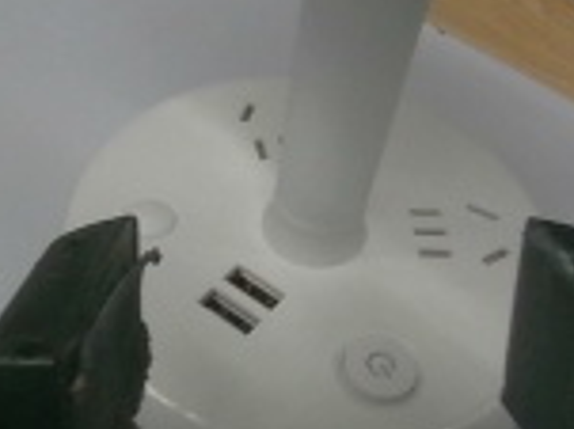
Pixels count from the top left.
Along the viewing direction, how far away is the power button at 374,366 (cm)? 16.9 centimetres.
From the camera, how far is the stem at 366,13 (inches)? The stem at 366,13 sits about 5.5 inches away.
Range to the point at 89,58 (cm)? Roughly 27.2 centimetres from the viewpoint.
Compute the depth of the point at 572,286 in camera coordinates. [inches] Around 3.5 inches.
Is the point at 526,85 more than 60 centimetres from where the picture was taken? no
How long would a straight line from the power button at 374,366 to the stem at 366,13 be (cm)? It comes to 7.1 centimetres.
